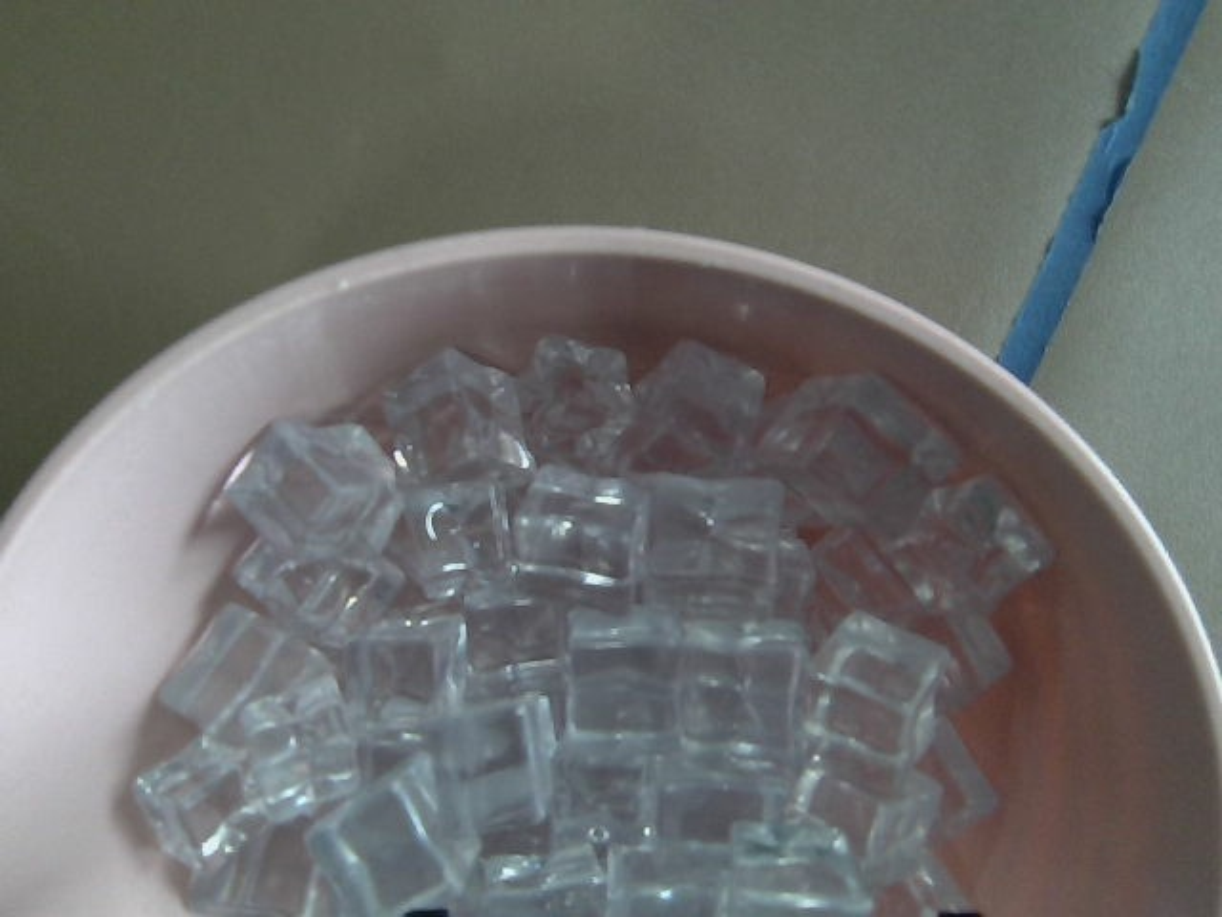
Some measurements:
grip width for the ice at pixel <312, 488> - 3 centimetres
